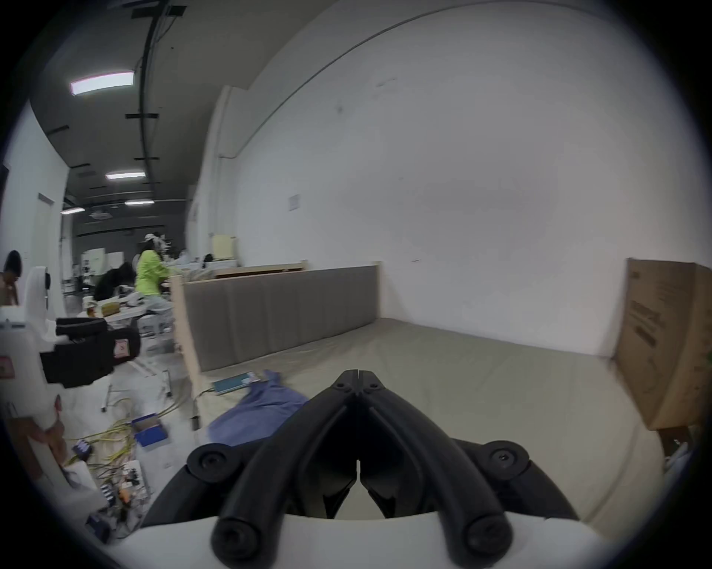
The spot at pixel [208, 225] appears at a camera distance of 3.612 meters.
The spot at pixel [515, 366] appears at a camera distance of 0.673 meters.
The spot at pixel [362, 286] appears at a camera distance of 1.290 meters.
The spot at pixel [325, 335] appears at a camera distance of 1.100 meters.
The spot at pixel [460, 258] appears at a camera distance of 1.082 meters.
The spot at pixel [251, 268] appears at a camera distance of 1.608 meters.
